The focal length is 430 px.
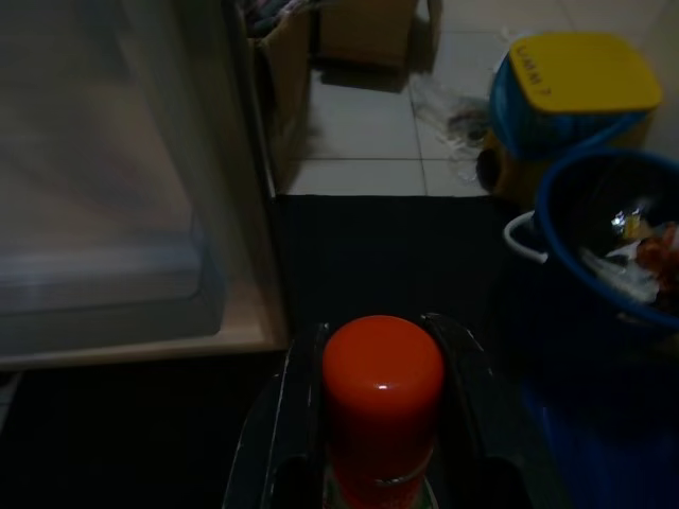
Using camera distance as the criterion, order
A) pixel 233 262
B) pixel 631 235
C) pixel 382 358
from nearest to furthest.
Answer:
pixel 382 358
pixel 233 262
pixel 631 235

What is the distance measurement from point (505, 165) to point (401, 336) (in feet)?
2.414

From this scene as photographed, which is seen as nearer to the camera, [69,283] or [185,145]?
[185,145]

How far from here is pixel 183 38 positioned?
6.73 inches

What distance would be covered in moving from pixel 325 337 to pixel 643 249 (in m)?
0.536

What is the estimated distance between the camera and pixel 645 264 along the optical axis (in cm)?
48.2

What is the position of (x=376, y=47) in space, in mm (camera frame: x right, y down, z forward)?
(74, -409, 859)

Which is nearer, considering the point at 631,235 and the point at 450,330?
the point at 450,330

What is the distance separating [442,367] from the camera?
79 millimetres

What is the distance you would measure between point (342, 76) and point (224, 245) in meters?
0.720

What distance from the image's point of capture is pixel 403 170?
828mm

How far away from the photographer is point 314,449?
0.211 feet

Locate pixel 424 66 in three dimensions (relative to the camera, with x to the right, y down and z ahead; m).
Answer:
(0.185, -0.397, 0.922)

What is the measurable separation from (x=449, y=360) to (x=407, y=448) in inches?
0.75

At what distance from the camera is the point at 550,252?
463mm

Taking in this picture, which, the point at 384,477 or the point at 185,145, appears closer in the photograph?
the point at 384,477

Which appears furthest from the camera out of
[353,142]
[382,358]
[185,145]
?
[353,142]

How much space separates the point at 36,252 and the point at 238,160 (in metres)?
0.188

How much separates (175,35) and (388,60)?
2.563ft

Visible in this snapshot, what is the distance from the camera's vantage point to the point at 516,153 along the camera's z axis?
690mm

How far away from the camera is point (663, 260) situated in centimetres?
47.8

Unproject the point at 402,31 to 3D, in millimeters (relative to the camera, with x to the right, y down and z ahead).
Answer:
(125, -434, 845)

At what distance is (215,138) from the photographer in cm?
21.6
